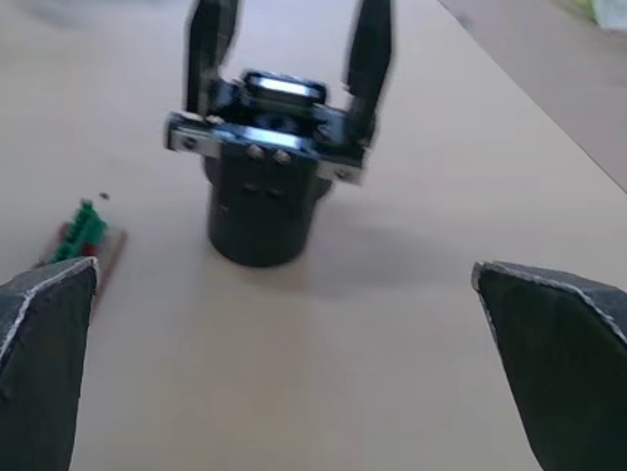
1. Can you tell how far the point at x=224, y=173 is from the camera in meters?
0.214 meters
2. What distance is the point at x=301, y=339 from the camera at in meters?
0.224 meters
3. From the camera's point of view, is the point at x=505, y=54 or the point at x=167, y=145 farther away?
The point at x=505, y=54
